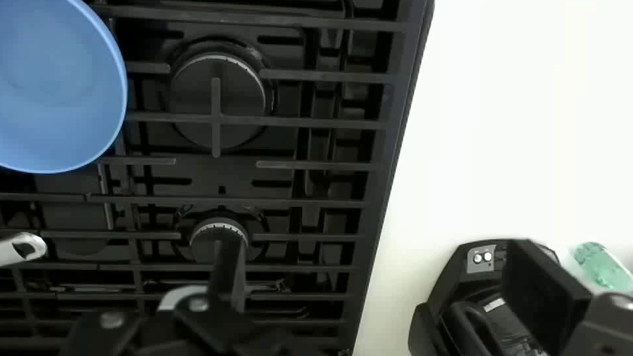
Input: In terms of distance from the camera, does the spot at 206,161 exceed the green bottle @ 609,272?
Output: no
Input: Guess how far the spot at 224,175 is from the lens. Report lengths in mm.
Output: roughly 567 mm
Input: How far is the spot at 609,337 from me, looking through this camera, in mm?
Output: roughly 98 mm
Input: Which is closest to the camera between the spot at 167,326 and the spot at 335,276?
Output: the spot at 167,326
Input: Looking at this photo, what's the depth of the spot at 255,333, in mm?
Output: roughly 95 mm
